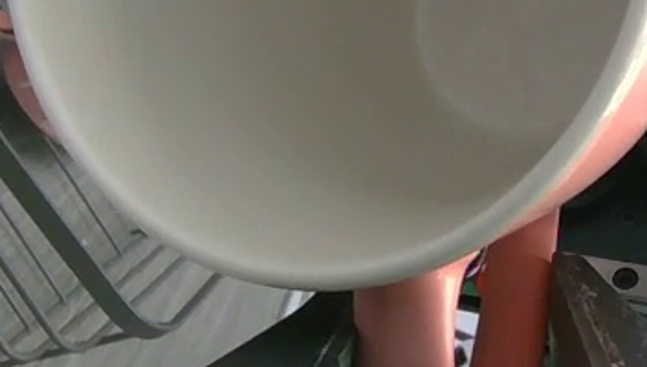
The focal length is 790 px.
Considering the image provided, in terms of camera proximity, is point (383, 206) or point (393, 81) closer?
point (383, 206)

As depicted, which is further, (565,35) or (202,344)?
(202,344)

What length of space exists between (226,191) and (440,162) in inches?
1.44

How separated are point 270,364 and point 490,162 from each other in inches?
2.20

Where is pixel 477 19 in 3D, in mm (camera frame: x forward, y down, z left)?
(139, -30, -28)

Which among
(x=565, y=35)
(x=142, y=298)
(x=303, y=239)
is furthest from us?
(x=142, y=298)

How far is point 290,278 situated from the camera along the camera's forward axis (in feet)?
0.319

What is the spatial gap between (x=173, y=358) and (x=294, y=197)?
0.432 metres

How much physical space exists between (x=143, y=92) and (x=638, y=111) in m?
0.069

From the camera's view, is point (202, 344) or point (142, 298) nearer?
point (142, 298)

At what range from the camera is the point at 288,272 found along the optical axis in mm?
98

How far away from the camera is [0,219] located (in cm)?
44.8

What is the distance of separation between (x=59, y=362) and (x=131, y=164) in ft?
1.177

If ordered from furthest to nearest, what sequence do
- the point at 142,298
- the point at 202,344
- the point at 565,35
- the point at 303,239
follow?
the point at 202,344 → the point at 142,298 → the point at 565,35 → the point at 303,239

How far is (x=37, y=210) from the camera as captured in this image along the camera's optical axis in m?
0.304

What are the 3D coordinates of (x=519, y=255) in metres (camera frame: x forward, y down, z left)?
(0.122, 0.011, -0.031)

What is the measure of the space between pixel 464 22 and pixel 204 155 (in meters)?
0.053

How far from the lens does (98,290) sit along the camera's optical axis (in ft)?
1.025

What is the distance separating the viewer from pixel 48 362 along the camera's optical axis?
0.434 m

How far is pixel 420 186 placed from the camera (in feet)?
0.404

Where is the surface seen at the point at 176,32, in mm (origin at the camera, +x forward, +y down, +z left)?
(125, -23, 21)

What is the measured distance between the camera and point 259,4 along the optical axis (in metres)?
0.133

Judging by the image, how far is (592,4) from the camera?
5.13 inches
